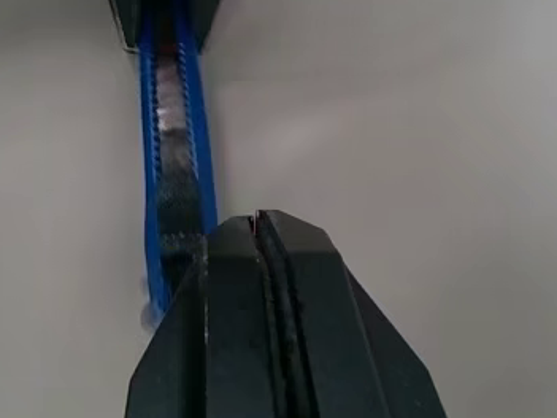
Guess how far pixel (167, 51) is from the lens.
Answer: About 15.8 centimetres.
What distance separates pixel (238, 293) from the camera?
Answer: About 6.9 centimetres.
So how far away from us is pixel (151, 164) in this picture?
Answer: About 13.9 centimetres.
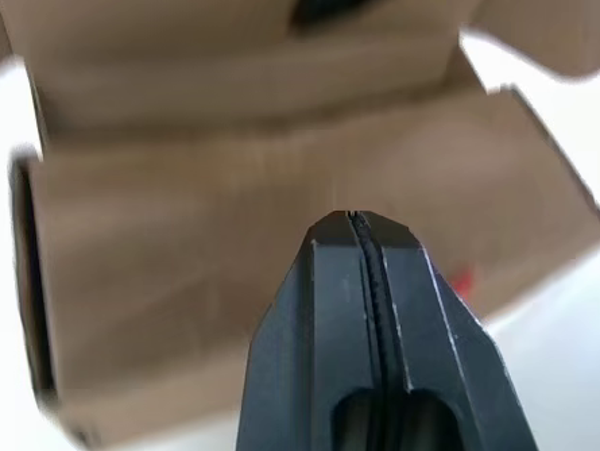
Guess how far pixel (329, 122) is from the lens.
Answer: About 14.9 centimetres.
What distance separates pixel (182, 219) from the camera?
Answer: About 12.1 centimetres.
So how far away from us is pixel (527, 160) in this picture?
Answer: About 15.7 centimetres.
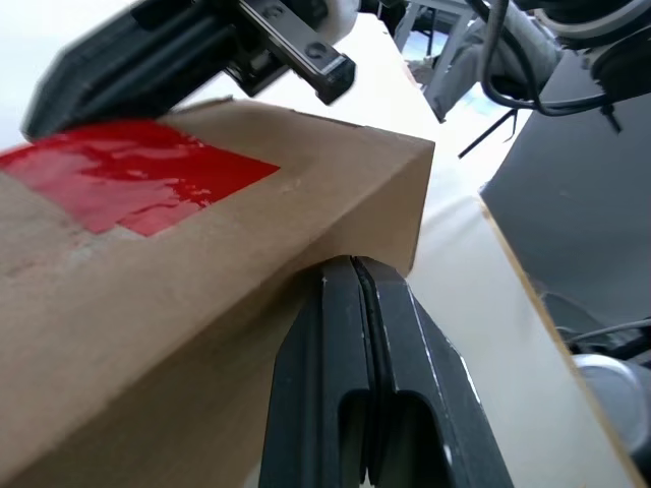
Guess how far pixel (450, 155) is from the lens.
Answer: About 31.7 centimetres.
What distance separates pixel (60, 298) from the camera?
Answer: About 7.1 centimetres.
So how far away from us is pixel (507, 254) in this picture?
Answer: About 24.4 centimetres.
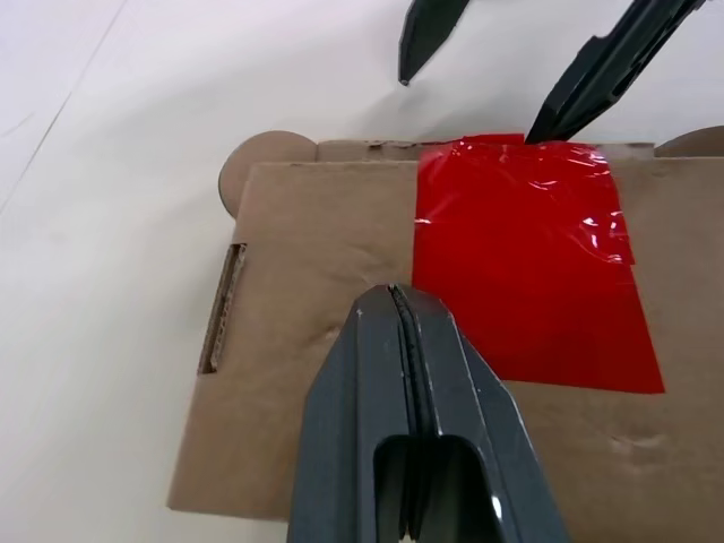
Guess how far pixel (565, 484) is from the lens.
Answer: About 8.2 centimetres.
What distance separates pixel (100, 61) from the camera?
Answer: About 28.9 centimetres.
So how far away from us is pixel (333, 152) in this picture?
Answer: About 13.7 centimetres.
